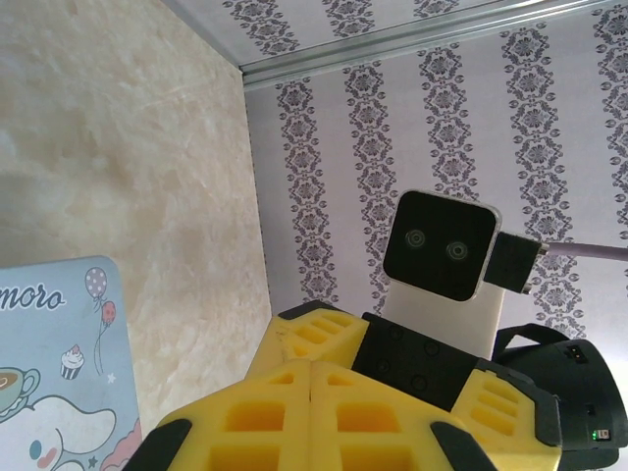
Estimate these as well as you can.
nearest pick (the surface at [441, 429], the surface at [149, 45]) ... The surface at [441, 429].
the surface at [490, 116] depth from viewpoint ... 647 millimeters.
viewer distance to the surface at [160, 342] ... 378 millimeters.
